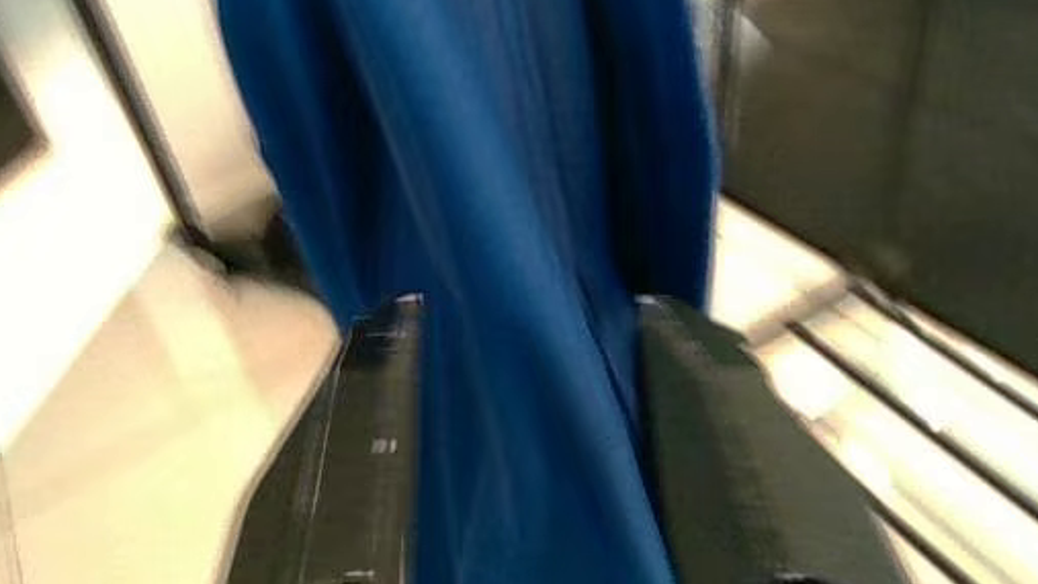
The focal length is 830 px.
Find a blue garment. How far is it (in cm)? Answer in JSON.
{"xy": [469, 150], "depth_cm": 9.1}
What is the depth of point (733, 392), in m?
0.081
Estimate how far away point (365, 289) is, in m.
0.131
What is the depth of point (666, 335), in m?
0.091
